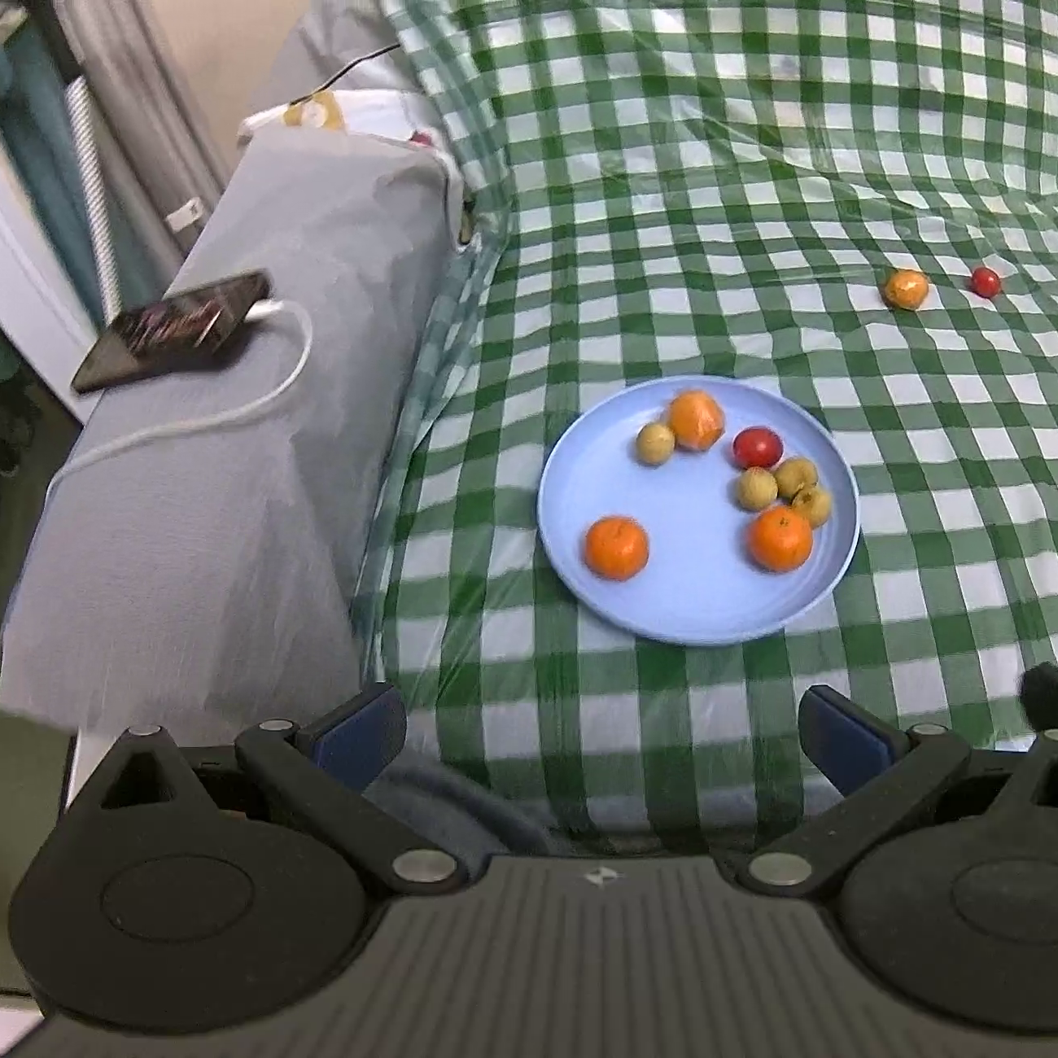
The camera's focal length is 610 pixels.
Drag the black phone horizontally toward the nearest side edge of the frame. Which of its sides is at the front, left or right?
left
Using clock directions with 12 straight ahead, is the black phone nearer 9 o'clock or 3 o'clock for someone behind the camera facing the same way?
9 o'clock
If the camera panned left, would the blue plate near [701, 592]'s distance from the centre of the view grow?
yes
